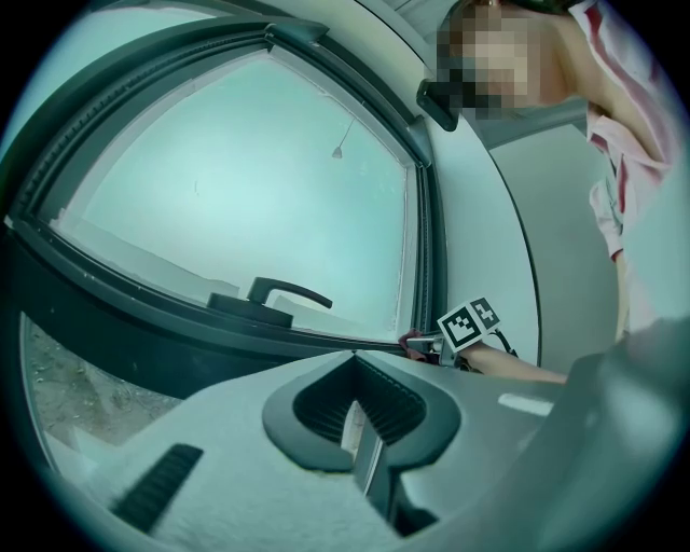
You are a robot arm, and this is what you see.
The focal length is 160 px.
[request] Let me know the depth of the point at (206, 352). In centimetres, please. Roughly is fine. Don't use digits.
[reply] thirteen centimetres
[request] Is the point at (237, 177) more in the foreground than the point at (366, 218)? Write 1 for yes and 0 for no.
[reply] 1
[request] Ranking the point at (341, 216) and the point at (464, 307) by distance from the camera, which comes out farther?
[reply] the point at (341, 216)
[request] what is distance of the point at (356, 245) to the camera
In centimetres, please. Roughly is fine. Don't use digits.
[reply] thirty-nine centimetres
[request] How far is the point at (206, 352) to the point at (341, 216)? In centimetres, please. Roughly is fine. Don't use digits.
[reply] thirty-five centimetres
[request] please estimate depth for the point at (360, 394)
In centimetres, please. Roughly is fine. Don't use digits.
[reply] nine centimetres
[request] Determine the distance from the point at (366, 218) to the point at (356, 245). In centimetres, please. Roughly is fine. Don't use digits.
[reply] nine centimetres
